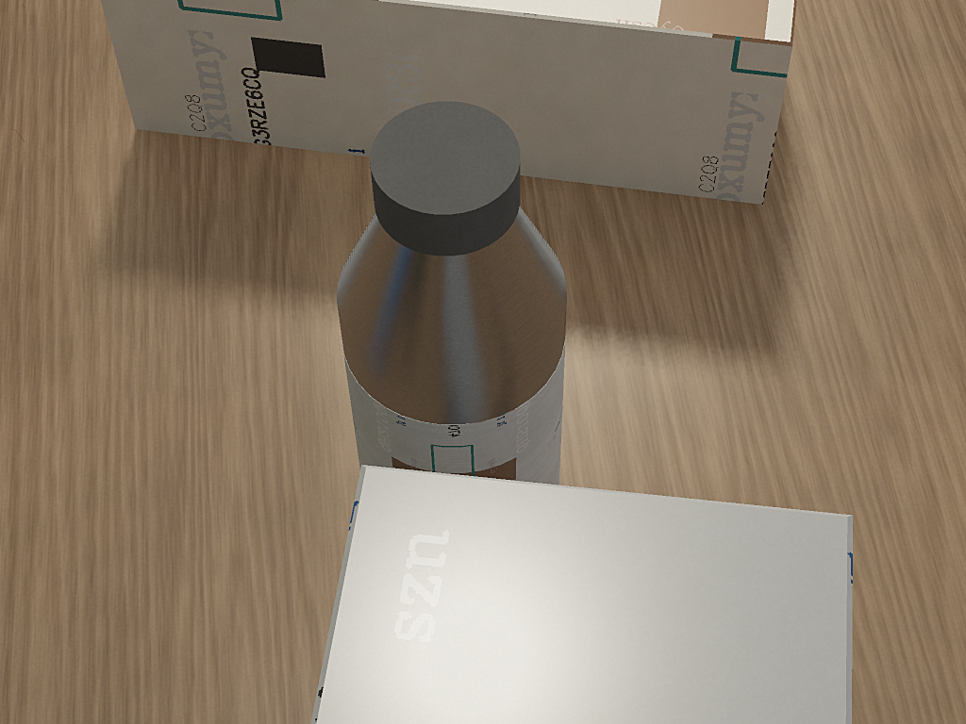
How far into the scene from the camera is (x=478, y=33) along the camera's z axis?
0.482m

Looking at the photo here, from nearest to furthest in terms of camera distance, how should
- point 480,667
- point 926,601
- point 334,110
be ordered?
1. point 480,667
2. point 926,601
3. point 334,110

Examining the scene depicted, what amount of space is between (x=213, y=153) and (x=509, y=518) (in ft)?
1.135

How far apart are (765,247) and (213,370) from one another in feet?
0.549

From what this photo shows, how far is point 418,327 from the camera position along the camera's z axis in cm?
35.6

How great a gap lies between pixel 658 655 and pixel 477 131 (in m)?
0.164

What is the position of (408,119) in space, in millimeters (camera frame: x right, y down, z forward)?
(-15, -49, 346)

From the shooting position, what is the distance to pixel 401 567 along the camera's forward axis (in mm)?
210

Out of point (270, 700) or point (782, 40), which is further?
point (782, 40)

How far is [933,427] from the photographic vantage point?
1.560 ft

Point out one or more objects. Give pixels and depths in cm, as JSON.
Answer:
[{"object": "bottle", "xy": [454, 306], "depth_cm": 35.2}]

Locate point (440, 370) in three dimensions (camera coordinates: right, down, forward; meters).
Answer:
(-0.009, 0.002, 0.360)

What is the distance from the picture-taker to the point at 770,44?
46.7cm

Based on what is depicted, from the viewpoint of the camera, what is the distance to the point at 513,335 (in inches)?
14.18

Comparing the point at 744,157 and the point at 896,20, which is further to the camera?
the point at 896,20

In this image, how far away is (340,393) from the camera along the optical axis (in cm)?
48.5

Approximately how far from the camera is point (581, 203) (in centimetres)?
52.3
